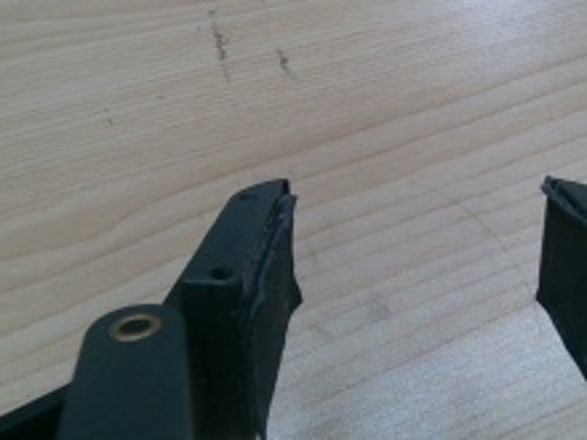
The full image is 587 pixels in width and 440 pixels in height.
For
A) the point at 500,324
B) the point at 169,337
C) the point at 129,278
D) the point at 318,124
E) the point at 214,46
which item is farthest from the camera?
the point at 214,46

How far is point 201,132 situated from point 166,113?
1.6 centimetres

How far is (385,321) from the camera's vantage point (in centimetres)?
15.5

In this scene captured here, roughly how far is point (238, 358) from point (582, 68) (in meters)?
0.174

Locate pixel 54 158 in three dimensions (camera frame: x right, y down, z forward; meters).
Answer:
(-0.078, -0.021, 0.201)

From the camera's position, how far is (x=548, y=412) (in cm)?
13.7

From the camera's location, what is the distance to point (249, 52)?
21.7 centimetres

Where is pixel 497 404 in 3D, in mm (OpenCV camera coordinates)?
(50, 45, 140)

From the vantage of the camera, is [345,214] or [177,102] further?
[177,102]

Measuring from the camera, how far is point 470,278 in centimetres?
15.8

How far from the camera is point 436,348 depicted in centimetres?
14.9

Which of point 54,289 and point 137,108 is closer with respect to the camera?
point 54,289

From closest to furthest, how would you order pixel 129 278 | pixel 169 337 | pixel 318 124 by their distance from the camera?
1. pixel 169 337
2. pixel 129 278
3. pixel 318 124

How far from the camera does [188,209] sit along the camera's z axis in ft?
0.600

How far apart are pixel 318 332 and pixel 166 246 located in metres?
0.053

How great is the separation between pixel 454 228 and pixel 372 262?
0.027m

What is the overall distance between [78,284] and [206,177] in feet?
0.159

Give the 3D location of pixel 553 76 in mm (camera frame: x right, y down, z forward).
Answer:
(91, -50, 192)

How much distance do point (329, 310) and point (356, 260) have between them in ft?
0.055

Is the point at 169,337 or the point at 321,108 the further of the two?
the point at 321,108

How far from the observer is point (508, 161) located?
0.176m

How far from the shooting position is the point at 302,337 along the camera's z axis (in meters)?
0.156

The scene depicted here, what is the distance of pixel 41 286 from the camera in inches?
6.92
